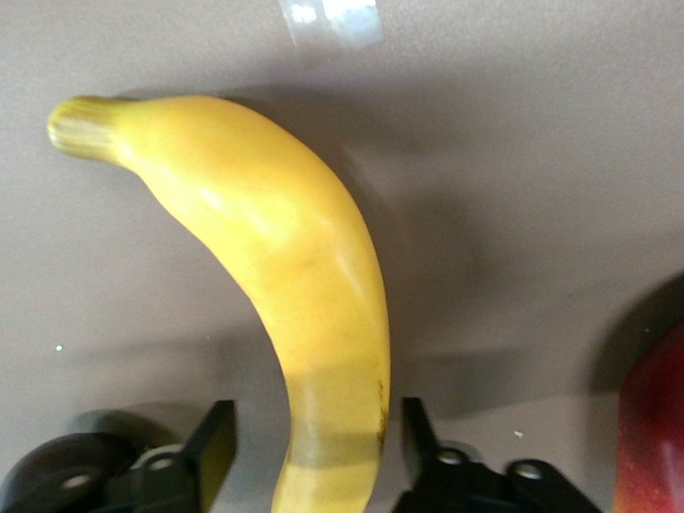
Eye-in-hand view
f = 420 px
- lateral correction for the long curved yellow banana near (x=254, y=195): left
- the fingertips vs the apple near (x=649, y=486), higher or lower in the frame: higher
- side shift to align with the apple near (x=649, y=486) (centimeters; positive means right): 10.3
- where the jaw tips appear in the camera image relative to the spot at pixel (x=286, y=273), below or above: below
